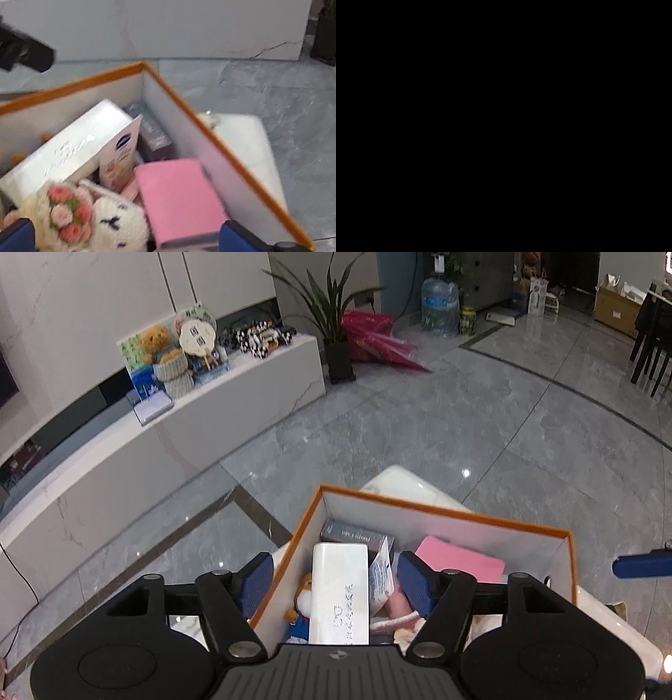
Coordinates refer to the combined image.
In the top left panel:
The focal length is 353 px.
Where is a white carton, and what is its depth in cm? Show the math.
Pixel: (69, 149)
Edge pixels: (8, 197), (124, 111)
Size in pixels = √((124 − 8)² + (197 − 111)²) = 144 px
Physical size ≈ 15.4 cm
Distance from the camera = focal length × physical size ÷ size in pixels = 353 × 15.4 ÷ 144 = 37.8 cm
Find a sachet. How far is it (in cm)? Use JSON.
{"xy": [118, 161], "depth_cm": 36.3}
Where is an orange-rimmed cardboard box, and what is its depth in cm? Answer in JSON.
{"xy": [60, 95], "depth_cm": 39.6}
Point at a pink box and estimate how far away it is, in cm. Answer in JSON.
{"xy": [177, 196], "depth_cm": 32.6}
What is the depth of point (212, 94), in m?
1.222
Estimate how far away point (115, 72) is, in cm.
41.3
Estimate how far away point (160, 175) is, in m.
0.350
